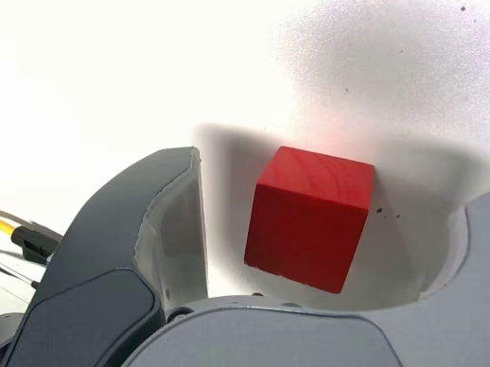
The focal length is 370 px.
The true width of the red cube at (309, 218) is 4 cm.
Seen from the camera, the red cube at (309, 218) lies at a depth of 13 cm.
